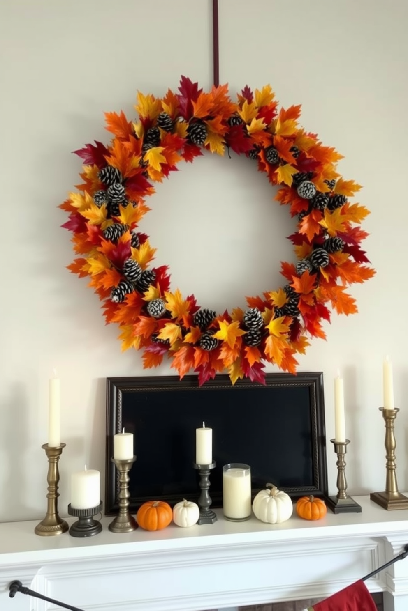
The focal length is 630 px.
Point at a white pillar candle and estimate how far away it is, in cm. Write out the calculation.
Location: (339, 410)
Endpoints: (338, 373), (340, 442)
Size in pixels = sqrt((340 - 338)^2 + (442 - 373)^2) = 69 px
True size ≈ 14.9 cm
Depth = focal length * true size / size in pixels = 630 * 14.9 / 69 = 136.0 cm
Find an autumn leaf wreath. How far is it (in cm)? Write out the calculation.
Location: (150, 284)
Endpoints: (106, 127), (324, 333)
Size in pixels = sqrt((324 - 106)^2 + (333 - 127)^2) = 300 px
True size ≈ 64.7 cm
Depth = focal length * true size / size in pixels = 630 * 64.7 / 300 = 135.9 cm
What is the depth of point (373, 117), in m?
1.535
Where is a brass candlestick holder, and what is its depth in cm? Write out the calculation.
Location: (52, 496)
Endpoints: (51, 535), (56, 446)
Size in pixels = sqrt((56 - 51)^2 + (535 - 446)^2) = 89 px
True size ≈ 17.8 cm
Depth = focal length * true size / size in pixels = 630 * 17.8 / 89 = 126.0 cm
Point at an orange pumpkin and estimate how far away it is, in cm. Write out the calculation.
Location: (154, 515)
Endpoints: (135, 519), (172, 511)
Size in pixels = sqrt((172 - 135)^2 + (519 - 511)^2) = 38 px
True size ≈ 7.3 cm
Depth = focal length * true size / size in pixels = 630 * 7.3 / 38 = 121.0 cm
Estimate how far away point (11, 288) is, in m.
1.359
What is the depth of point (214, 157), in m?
1.461
